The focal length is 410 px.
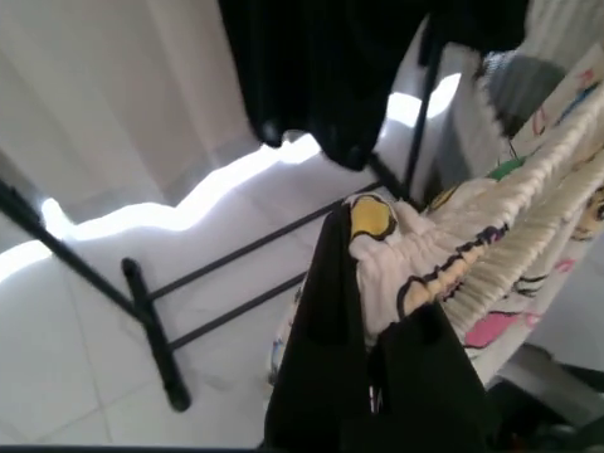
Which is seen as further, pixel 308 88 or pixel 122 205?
pixel 122 205

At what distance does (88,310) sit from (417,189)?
2.810ft

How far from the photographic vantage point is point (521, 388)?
1.977 ft

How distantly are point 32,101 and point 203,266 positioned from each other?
19.53 inches

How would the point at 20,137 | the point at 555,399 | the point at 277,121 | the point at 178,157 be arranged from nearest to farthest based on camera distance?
1. the point at 555,399
2. the point at 277,121
3. the point at 20,137
4. the point at 178,157

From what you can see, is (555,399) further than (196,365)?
No

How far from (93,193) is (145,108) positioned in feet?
0.918

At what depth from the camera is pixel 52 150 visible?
93.1cm

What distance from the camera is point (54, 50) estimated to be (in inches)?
30.95

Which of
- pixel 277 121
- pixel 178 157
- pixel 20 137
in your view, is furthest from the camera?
pixel 178 157

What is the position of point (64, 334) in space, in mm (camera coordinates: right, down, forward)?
(-536, 245, 946)

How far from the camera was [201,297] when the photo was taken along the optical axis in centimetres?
98.6

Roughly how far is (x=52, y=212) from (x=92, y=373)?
16.61 inches

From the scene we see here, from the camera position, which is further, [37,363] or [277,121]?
[37,363]

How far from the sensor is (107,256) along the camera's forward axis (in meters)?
1.051

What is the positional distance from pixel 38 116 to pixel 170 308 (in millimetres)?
497

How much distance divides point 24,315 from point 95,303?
0.159 meters

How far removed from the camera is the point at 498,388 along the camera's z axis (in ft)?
2.011

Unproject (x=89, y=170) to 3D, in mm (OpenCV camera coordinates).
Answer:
(-511, -135, 1010)

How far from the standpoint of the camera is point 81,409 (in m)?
0.861

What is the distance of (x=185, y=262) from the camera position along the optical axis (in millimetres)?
1035

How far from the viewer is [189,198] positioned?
113.0 centimetres

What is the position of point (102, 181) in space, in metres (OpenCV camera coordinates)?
(-0.497, -0.112, 1.045)
